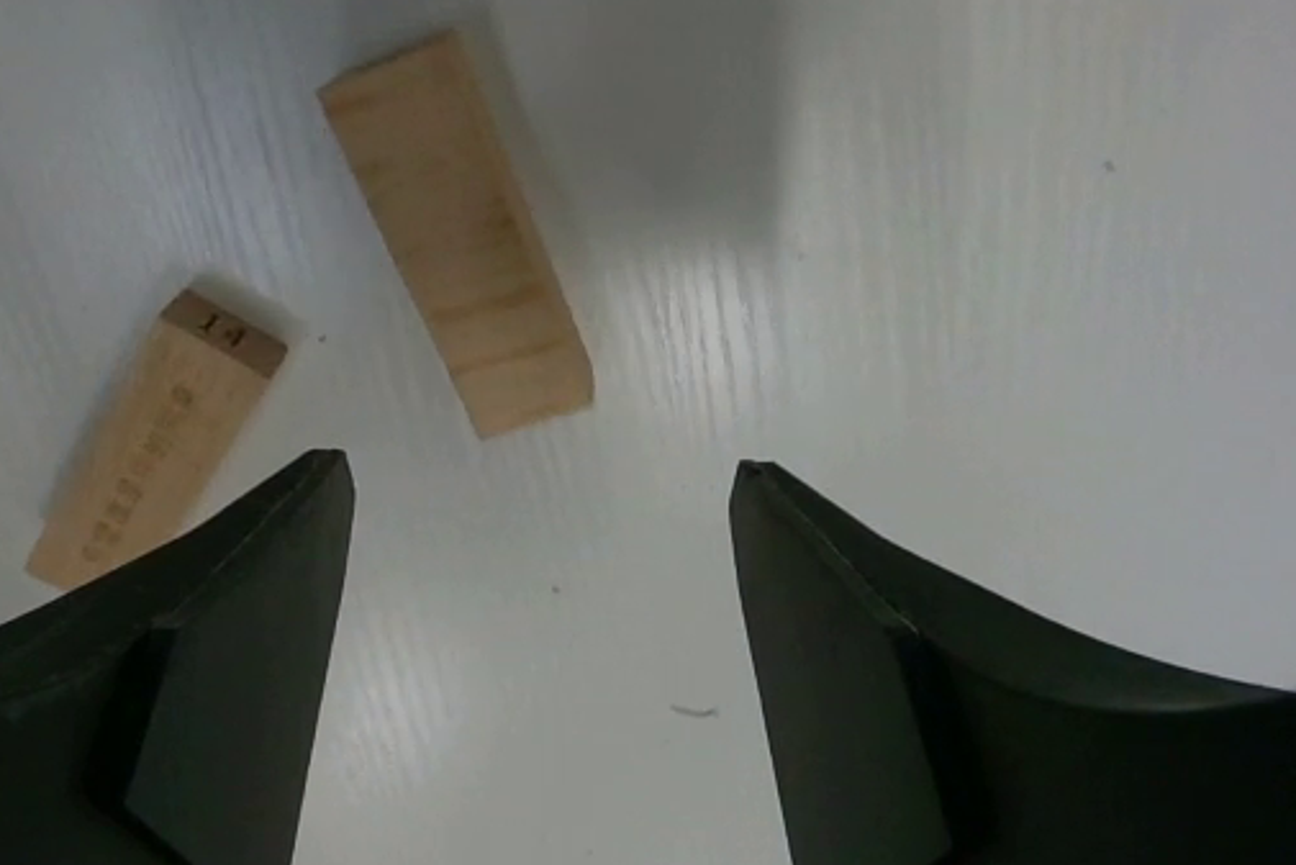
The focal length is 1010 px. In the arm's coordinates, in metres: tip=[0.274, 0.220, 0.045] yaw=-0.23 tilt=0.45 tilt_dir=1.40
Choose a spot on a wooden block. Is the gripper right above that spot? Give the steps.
Wooden block: at (409, 116)
Where the gripper would land: (540, 356)
Offset right in the picture ≈ -0.023 m
Offset up in the picture ≈ 0.046 m
Picture right, in the arm's axes = (cos(yaw), sin(yaw)) = (cos(-0.23), sin(-0.23)) = (0.974, -0.228)
Picture up, in the arm's axes = (-sin(yaw), cos(yaw)) = (0.228, 0.974)
Move = offset right * picture right + offset up * picture up = -0.023 * (0.974, -0.228) + 0.046 * (0.228, 0.974) = (-0.012, 0.050) m
Target = tip + move = (0.274, 0.220) + (-0.012, 0.050) = (0.262, 0.270) m
Distance to move = sqrt((-0.012)^2 + 0.050^2) = 0.051 m
Lined up (within 0.02 m)? 0.051 >= 0.02, so no
